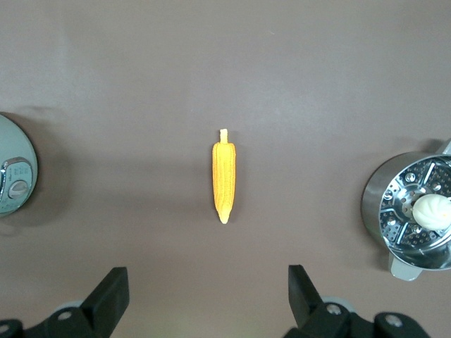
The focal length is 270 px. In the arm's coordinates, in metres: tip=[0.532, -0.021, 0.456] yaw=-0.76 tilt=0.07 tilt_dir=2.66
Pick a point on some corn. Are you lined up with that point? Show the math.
Corn: at (223, 175)
Spot straight below the gripper: (232, 171)
Error right in the picture ≈ -0.019 m
Error up in the picture ≈ -0.009 m
Picture right, in the arm's axes = (cos(yaw), sin(yaw)) = (cos(-0.76), sin(-0.76)) = (0.725, -0.689)
Picture up, in the arm's axes = (-sin(yaw), cos(yaw)) = (0.689, 0.725)
Move = error right × picture right + error up × picture up = -0.019 × (0.725, -0.689) + (-0.009) × (0.689, 0.725) = (-0.020, 0.007) m
Goal = tip + move = (0.532, -0.021) + (-0.020, 0.007) = (0.512, -0.014) m
Distance to move = √((-0.020)² + 0.007²) = 0.021 m
Lined up (within 0.02 m)? 0.021 ≥ 0.02, so no
